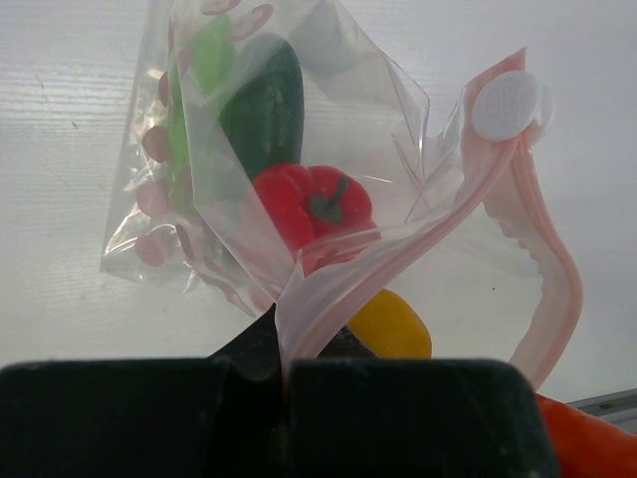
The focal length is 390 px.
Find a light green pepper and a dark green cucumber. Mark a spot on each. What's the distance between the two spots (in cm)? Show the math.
Light green pepper: at (206, 60), depth: about 27.0 cm
Dark green cucumber: at (264, 110), depth: about 27.8 cm
Difference in the image plane: about 5.1 cm
Depth difference = 27.8 - 27.0 = 0.8 cm
Straight-line distance = sqrt(difference in the image plane^2 + depth difference^2) = sqrt(5.1^2 + 0.8^2) = 5.2 cm
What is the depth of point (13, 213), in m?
0.275
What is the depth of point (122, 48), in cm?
26.3
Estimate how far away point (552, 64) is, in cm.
34.6
